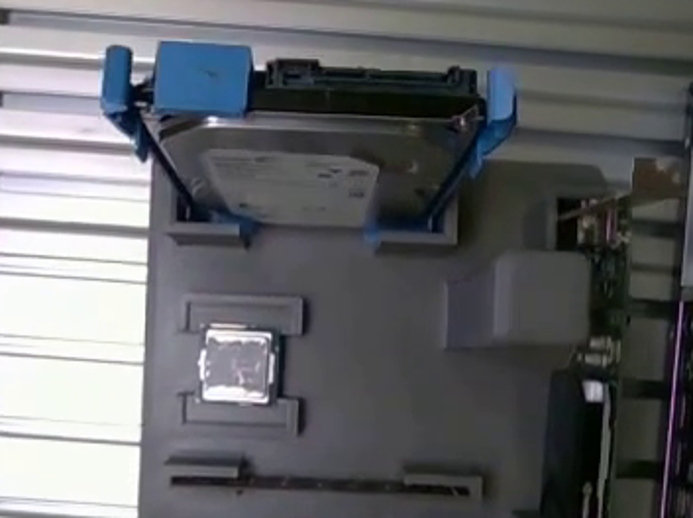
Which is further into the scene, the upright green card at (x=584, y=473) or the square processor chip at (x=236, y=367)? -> The square processor chip
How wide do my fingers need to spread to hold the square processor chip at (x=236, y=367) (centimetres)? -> 3.5 cm
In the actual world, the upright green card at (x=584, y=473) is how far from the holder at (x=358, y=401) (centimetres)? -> 11.1 cm
